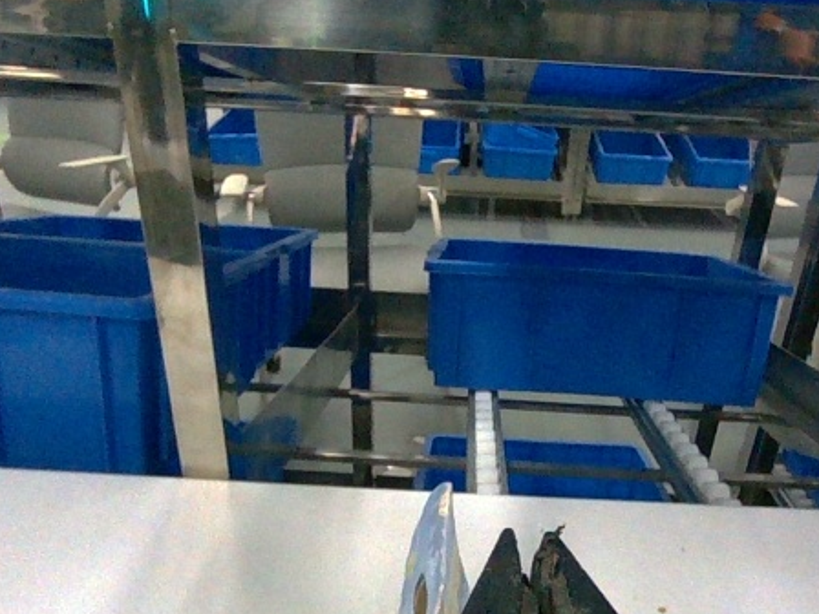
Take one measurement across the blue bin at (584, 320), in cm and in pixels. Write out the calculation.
Actual size ≈ 42.3 cm
Edge pixels: (431, 311), (770, 332)
Apparent size = √((770 − 431)² + (332 − 311)²) = 340 px
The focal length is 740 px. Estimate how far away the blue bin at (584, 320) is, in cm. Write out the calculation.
Depth = focal length × actual size / apparent size = 740 × 42.3 / 340 = 92.1 cm
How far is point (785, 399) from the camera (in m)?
1.014
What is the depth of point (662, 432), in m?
0.876
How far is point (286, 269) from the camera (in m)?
1.029
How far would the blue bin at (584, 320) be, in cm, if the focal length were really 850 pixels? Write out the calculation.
Depth = focal length × actual size / apparent size = 850 × 42.3 / 340 = 105.8 cm
